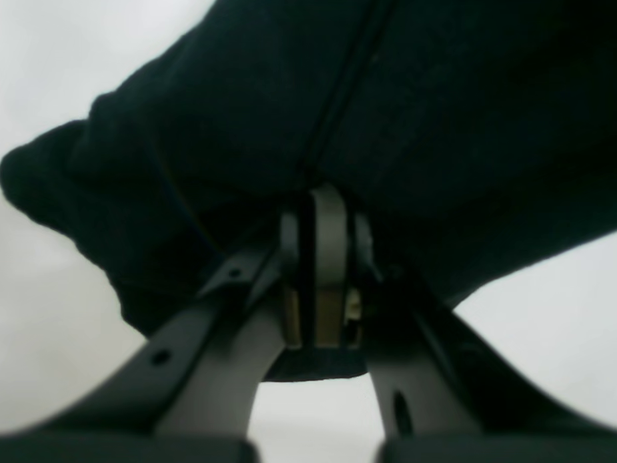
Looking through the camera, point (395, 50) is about 9 cm away.
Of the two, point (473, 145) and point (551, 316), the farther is point (551, 316).
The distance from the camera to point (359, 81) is 9 cm.
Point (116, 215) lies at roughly 12 cm from the camera.
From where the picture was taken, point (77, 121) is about 14 cm away.
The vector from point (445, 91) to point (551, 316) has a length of 9 cm.
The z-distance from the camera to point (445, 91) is 9 cm.
